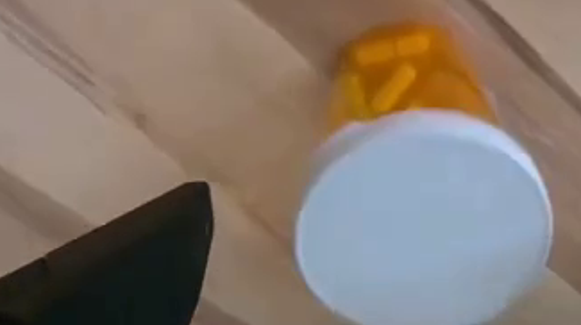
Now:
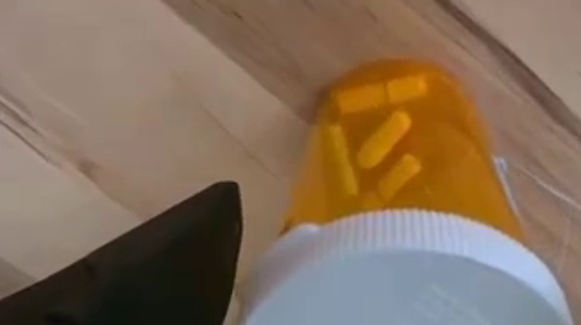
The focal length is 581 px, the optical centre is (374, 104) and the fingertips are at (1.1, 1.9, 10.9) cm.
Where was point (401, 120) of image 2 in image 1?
[407, 71]
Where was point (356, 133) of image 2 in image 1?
[371, 82]
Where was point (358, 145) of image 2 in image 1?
[373, 92]
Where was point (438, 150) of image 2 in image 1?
[440, 95]
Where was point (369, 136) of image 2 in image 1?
[382, 84]
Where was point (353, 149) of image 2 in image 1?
[368, 95]
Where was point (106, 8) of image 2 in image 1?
out of view
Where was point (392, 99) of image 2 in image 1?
[400, 54]
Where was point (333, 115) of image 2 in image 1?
[351, 67]
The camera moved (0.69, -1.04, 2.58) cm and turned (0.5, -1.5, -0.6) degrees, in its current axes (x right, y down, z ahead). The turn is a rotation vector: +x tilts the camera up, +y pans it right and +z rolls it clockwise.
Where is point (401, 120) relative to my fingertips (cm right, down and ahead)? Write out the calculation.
Same point in image 1: (407, 71)
Lens distortion: small
With the camera's turn undone = (407, 71) rotated by (-0.5, 1.5, 0.6) degrees = (423, 76)
Disparity in y = 76 - 120 = -44 px
Pixels from centre = 76 - 104 = -28 px
Depth = (focal length * move down - pixels from centre * move ahead) / disparity = (581 * (-1.04) - (-28) * 2.58) / (-44) = (-604.24 - (-72.24)) / (-44) = -532 / (-44) = 12.1 cm
Right of the camera = (x - centre x) * depth / focal length = (401 - 374) * 12.1 / 581 = 0.6 cm
Down from the camera = (y - centre y) * depth / focal length = (120 - 104) * 12.1 / 581 = 0.3 cm
Offset = (right, down, depth) - fingertips = (0.6, 0.3, 12.1) - (1.1, 1.9, 10.9) = (-0.5, -1.6, 1.2) cm
If I closed now, would that point be between the fingertips? no
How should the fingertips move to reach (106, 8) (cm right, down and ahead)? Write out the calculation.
Same point in image 1: out of view, so can't triangulate
Estimated depth ≈ 12.1 cm
Right of the camera = (x - centre x) * depth / focal length = (106 - 374) * 12.1 / 581 = -5.6 cm
Down from the camera = (y - centre y) * depth / focal length = (8 - 104) * 12.1 / 581 = -2.0 cm
Offset = (right, down, depth) - fingertips = (-5.6, -2.0, 12.1) - (1.1, 1.9, 10.9) = (-6.7, -3.9, 1.2) cm
If I closed now, would that point be between the fingertips? no
